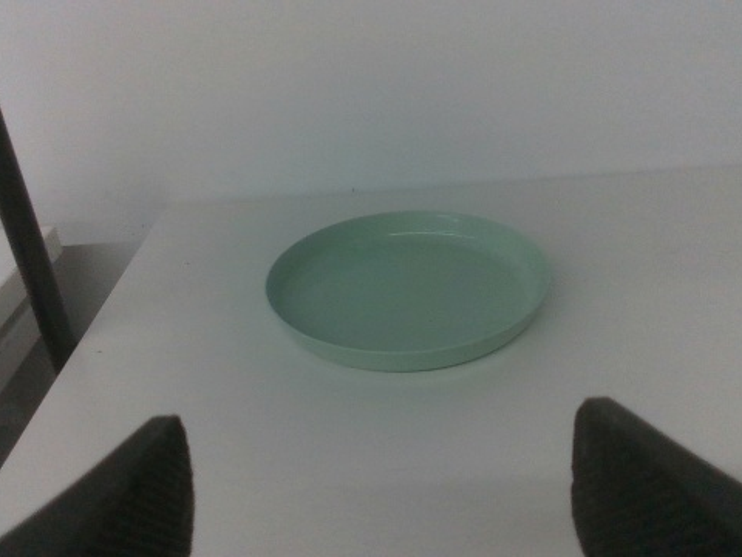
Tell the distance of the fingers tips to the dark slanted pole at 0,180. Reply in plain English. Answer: 0.359 m in a straight line.
